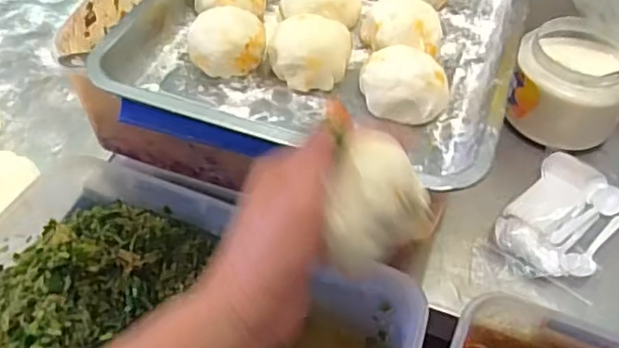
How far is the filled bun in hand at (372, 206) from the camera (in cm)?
31.2
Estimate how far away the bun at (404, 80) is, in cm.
52.9
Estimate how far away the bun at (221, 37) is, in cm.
55.6
